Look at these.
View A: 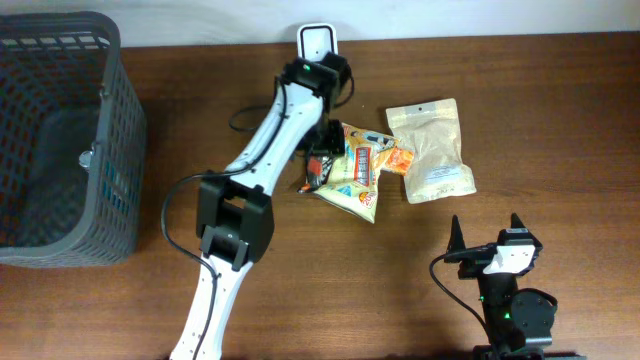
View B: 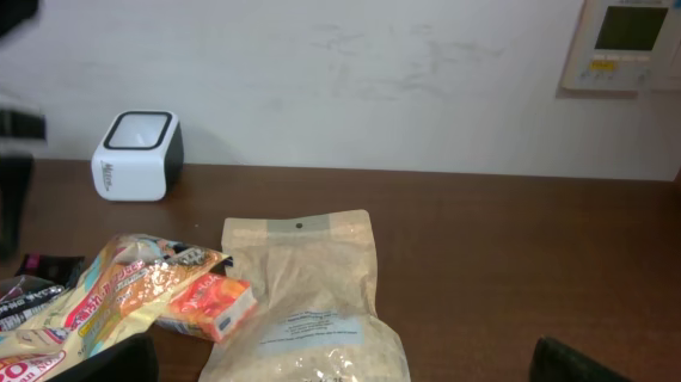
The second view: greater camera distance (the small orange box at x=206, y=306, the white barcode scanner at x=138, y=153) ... white barcode scanner
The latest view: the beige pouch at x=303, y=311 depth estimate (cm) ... 29.2
